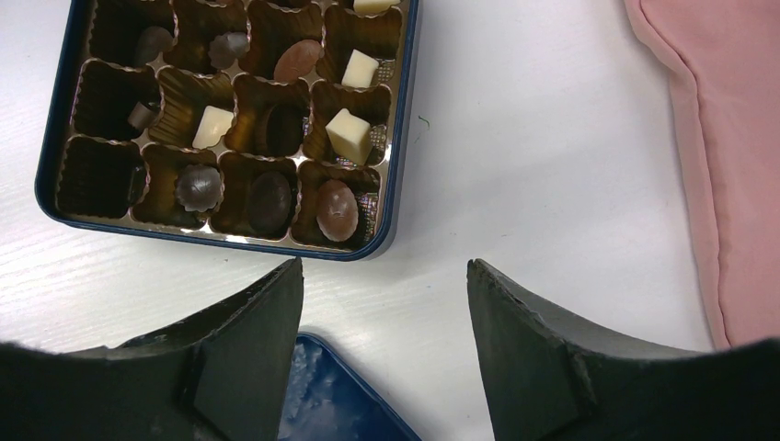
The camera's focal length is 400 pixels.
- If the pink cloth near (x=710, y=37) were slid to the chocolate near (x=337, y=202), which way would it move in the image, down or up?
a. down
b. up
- a.
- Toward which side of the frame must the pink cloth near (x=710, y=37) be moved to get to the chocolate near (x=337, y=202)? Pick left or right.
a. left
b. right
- a.
